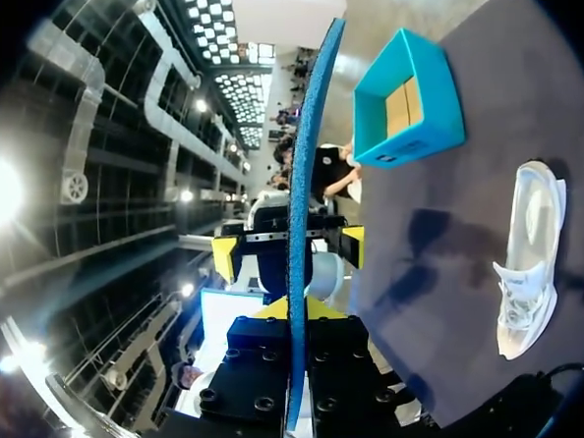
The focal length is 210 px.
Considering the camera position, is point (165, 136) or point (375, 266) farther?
point (165, 136)

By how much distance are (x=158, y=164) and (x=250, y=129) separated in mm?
3810

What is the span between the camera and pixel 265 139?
714.0 centimetres

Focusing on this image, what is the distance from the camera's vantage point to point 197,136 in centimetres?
652.9

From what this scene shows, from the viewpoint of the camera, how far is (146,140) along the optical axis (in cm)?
433.3

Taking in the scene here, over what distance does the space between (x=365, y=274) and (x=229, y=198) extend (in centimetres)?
755.8

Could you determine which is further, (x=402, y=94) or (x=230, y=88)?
(x=230, y=88)

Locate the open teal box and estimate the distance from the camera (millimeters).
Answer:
[408, 101], 506 millimeters

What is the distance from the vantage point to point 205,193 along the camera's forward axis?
743.7 centimetres

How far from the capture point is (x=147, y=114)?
3.957 m

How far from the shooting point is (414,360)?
0.387 m

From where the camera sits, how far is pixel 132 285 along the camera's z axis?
398.6 cm

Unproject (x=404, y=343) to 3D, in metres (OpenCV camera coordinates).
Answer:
(0.324, 0.362, 0.456)

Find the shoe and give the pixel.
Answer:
(530, 264)

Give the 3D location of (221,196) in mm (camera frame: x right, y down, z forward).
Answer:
(-2741, -863, 7723)

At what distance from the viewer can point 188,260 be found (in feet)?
21.009

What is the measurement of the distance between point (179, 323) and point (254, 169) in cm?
608.1

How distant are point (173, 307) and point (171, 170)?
14.560 ft

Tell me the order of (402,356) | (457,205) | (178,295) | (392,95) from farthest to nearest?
(178,295) → (392,95) → (402,356) → (457,205)
